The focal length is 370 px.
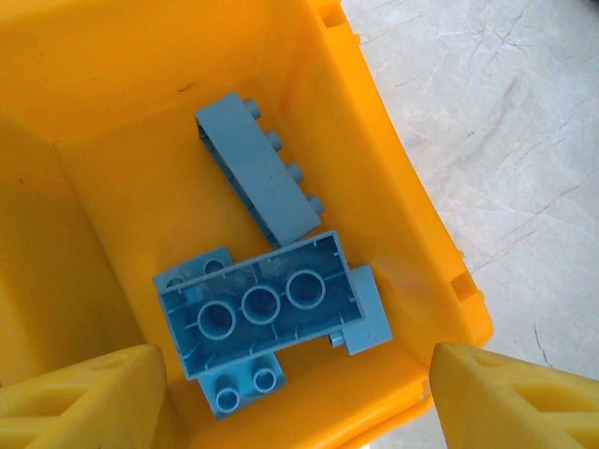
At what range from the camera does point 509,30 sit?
0.207 m

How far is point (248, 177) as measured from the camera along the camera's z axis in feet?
0.469

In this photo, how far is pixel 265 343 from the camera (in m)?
0.126

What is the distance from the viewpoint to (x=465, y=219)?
7.65 inches

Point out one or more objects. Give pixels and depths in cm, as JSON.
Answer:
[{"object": "yellow-orange bin", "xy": [393, 159], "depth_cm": 11.2}, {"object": "long brick", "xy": [257, 168], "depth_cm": 14.4}, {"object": "upside-down brick", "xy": [262, 313], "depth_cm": 12.7}]

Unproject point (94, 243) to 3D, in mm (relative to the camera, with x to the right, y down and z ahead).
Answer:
(-84, 8, 153)

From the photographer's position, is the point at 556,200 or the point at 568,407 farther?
the point at 556,200

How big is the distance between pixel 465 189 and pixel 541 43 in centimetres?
10.1

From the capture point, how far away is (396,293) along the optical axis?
141mm

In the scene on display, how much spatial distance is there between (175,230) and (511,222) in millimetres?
176

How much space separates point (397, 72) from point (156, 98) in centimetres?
12.3

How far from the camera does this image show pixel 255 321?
0.123 metres

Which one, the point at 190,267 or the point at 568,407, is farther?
the point at 190,267

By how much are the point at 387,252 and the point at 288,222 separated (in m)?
0.039

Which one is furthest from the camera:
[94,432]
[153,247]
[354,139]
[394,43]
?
[394,43]

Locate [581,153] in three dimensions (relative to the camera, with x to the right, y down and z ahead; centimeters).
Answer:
(16.5, -4.1, 20.9)

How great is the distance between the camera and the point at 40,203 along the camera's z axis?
125 millimetres

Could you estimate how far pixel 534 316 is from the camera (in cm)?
19.7
